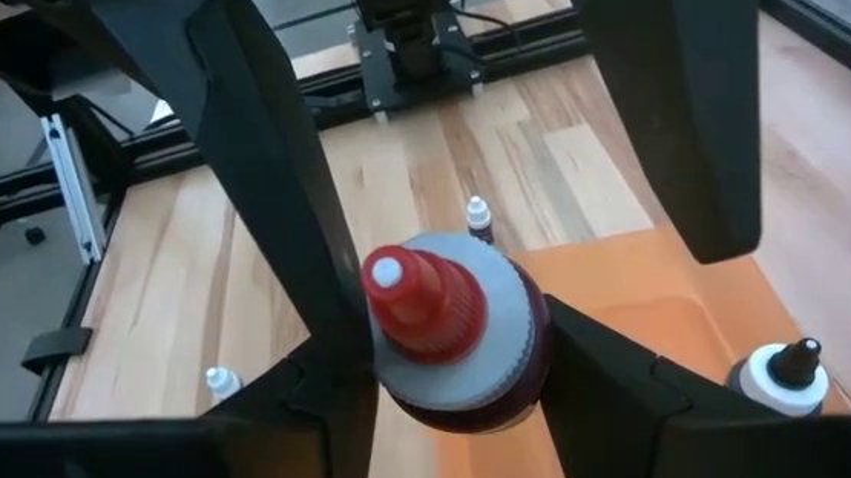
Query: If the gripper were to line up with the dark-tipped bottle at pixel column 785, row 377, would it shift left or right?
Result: right
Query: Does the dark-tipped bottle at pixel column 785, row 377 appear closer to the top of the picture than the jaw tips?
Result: no
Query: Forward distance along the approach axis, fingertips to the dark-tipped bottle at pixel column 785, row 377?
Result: about 6.7 centimeters
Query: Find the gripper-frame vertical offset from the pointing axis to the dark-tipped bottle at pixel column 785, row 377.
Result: down 6.9 centimeters
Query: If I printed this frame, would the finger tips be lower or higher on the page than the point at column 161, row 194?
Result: lower
